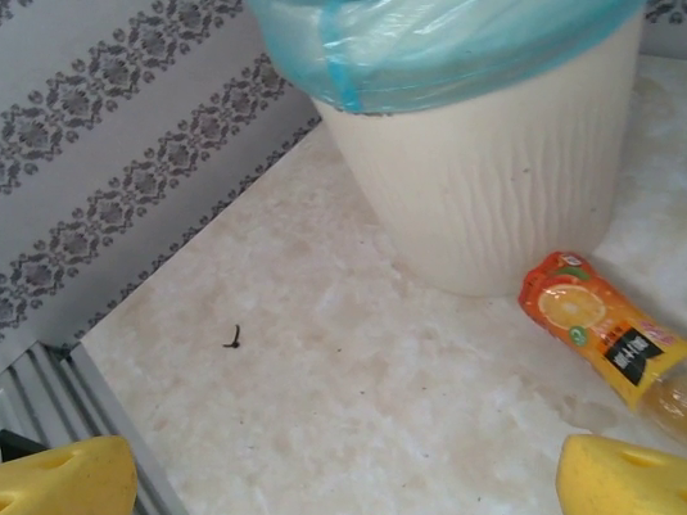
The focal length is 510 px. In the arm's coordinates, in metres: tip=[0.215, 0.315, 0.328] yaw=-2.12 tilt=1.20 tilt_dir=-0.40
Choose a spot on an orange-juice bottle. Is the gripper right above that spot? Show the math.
Orange-juice bottle: at (660, 374)
Where the gripper would land: below the image
Offset right in the image: about 0.123 m
Offset up in the image: about 0.126 m
Image right, in the arm's axes = (cos(yaw), sin(yaw)) = (cos(-2.12), sin(-2.12)) = (-0.522, -0.853)
Image up, in the arm's axes = (-sin(yaw), cos(yaw)) = (0.853, -0.522)
Move = offset right * image right + offset up * image up = 0.123 * (-0.522, -0.853) + 0.126 * (0.853, -0.522) = (0.043, -0.171) m
Target = tip + move = (0.215, 0.315) + (0.043, -0.171) = (0.258, 0.144) m
Length of the move = sqrt(0.043^2 + (-0.171)^2) = 0.176 m
Lined up (within 0.02 m)? 0.176 >= 0.02, so no
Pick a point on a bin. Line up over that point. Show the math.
Bin: at (466, 81)
Where the gripper would land: below the image
Offset right in the image: about 0.047 m
Offset up in the image: about 0.221 m
Image right, in the arm's axes = (cos(yaw), sin(yaw)) = (cos(-2.12), sin(-2.12)) = (-0.522, -0.853)
Image up, in the arm's axes = (-sin(yaw), cos(yaw)) = (0.853, -0.522)
Move = offset right * image right + offset up * image up = 0.047 * (-0.522, -0.853) + 0.221 * (0.853, -0.522) = (0.164, -0.155) m
Target = tip + move = (0.215, 0.315) + (0.164, -0.155) = (0.379, 0.160) m
Length of the move = sqrt(0.164^2 + (-0.155)^2) = 0.226 m
Lined up before the move (within 0.02 m)? 0.226 >= 0.02, so no
